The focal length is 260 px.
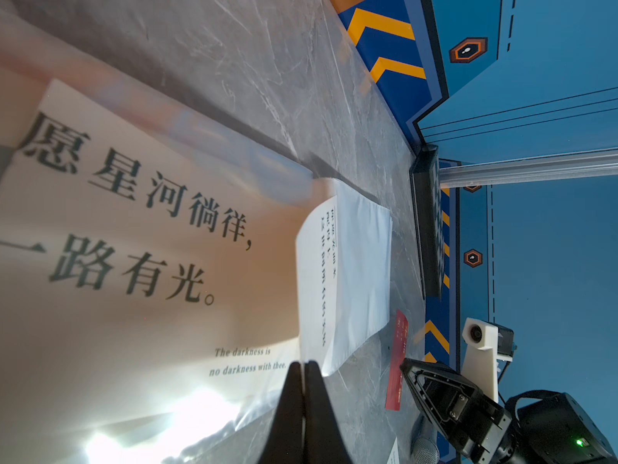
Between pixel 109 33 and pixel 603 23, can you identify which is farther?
pixel 603 23

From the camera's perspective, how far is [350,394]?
290mm

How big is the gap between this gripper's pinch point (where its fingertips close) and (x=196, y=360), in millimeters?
49

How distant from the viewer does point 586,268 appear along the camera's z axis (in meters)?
0.593

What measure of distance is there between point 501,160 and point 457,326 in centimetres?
42.8

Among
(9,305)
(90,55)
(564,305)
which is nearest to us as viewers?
(9,305)

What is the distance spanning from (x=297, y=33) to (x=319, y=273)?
178 millimetres

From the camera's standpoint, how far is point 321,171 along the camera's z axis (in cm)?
23.7

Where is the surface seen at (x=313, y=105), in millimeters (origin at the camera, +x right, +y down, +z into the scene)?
(4, -103, 224)

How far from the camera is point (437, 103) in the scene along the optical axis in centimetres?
46.6

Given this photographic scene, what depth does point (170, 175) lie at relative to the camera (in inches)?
4.11

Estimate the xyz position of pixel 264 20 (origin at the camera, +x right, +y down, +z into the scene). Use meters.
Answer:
(-0.030, -0.134, 0.173)

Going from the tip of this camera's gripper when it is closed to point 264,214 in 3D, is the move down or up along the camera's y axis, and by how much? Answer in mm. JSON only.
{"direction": "up", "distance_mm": 59}

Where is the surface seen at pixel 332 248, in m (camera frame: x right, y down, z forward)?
(0.018, 0.012, 0.205)

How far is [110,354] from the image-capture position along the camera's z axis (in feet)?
0.279

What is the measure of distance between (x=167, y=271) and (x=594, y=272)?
0.845 meters

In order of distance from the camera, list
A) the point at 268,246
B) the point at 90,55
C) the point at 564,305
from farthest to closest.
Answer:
the point at 564,305 → the point at 268,246 → the point at 90,55

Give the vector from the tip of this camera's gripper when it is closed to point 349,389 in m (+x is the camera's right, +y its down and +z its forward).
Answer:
(0.045, 0.112, 0.192)

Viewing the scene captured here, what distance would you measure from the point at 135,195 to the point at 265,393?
0.118 meters

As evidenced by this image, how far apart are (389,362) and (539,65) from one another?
0.462 metres

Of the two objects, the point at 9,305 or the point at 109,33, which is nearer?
the point at 9,305

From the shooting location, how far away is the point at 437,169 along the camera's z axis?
616 millimetres

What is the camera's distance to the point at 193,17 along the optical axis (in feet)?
0.424

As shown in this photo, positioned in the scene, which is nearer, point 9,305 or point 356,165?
point 9,305

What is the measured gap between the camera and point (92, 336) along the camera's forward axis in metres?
0.081

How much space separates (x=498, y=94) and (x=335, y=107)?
352 millimetres

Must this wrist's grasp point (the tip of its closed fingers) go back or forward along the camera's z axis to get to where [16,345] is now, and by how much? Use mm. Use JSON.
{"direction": "back", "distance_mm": 28}
